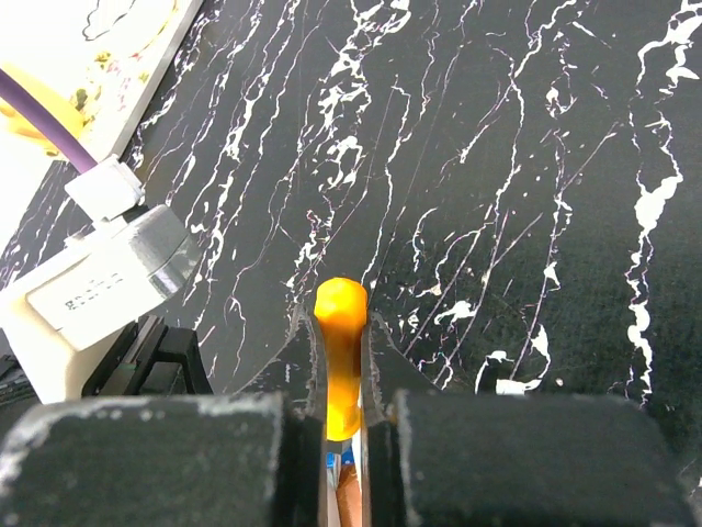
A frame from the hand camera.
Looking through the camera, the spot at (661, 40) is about 216 mm away.
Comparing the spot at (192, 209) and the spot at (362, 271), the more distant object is the spot at (192, 209).
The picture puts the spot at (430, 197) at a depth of 255 mm.
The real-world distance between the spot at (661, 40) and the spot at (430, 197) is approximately 139 mm.
